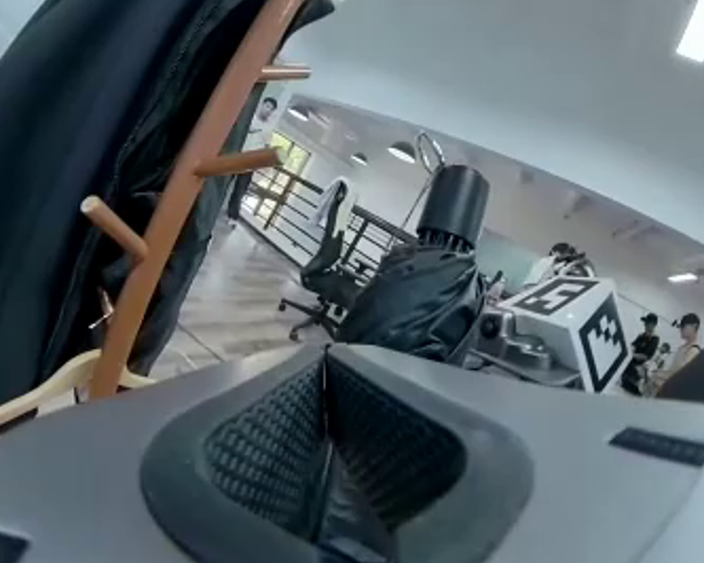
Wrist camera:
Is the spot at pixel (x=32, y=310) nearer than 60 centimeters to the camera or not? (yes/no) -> yes
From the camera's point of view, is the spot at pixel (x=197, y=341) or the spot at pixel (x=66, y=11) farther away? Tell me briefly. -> The spot at pixel (x=197, y=341).
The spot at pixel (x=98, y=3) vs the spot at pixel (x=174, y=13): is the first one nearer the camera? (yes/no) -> yes
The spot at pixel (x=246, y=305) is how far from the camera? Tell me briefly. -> 241.3 centimeters or so.
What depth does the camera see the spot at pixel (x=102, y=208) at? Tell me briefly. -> About 21.0 centimeters from the camera.
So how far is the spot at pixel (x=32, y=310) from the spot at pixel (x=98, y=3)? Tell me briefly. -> About 31.8 centimeters, straight-line.
